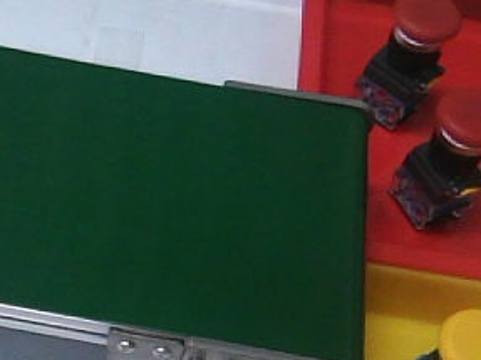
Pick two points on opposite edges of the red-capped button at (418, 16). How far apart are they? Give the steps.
Physical span ~ 3.5 cm
Edges: (395, 13), (459, 23)
Span in pixels = sqrt((459 - 395)**2 + (23 - 13)**2) = 65 px
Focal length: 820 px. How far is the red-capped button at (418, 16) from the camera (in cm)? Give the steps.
Depth = focal length * physical span / span in pixels = 820 * 3.5 / 65 = 44.2 cm
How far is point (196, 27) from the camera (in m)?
0.548
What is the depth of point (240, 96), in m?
0.423
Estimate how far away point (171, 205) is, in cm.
38.6
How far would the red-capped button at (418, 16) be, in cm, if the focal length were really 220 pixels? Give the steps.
Depth = focal length * physical span / span in pixels = 220 * 3.5 / 65 = 11.8 cm
